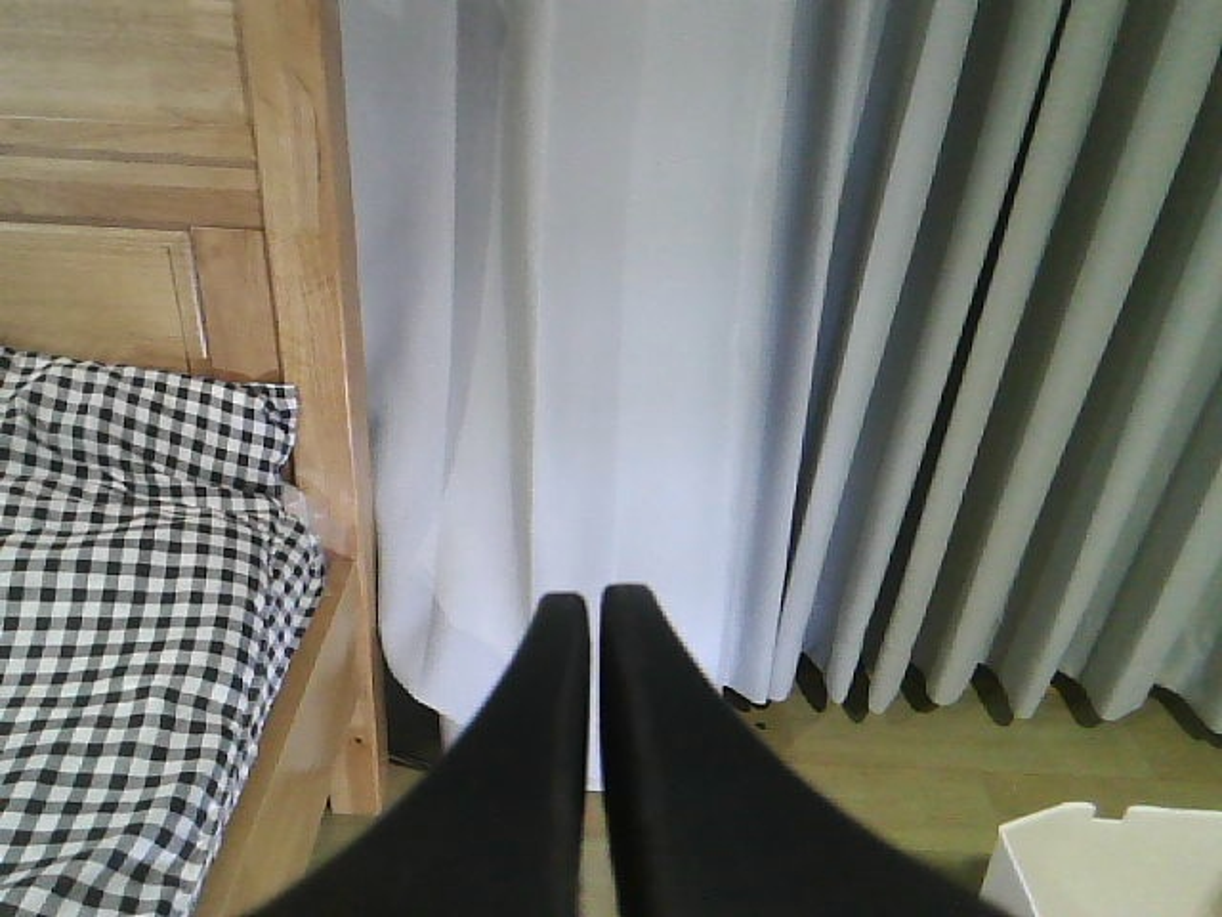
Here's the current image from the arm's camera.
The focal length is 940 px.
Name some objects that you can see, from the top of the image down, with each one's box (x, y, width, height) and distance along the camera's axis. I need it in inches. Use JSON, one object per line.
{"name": "wooden bed frame", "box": [0, 0, 386, 915], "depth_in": 31.5}
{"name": "white curtain", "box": [342, 0, 880, 728], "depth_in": 42.3}
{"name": "black white checkered blanket", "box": [0, 348, 323, 567], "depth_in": 27.9}

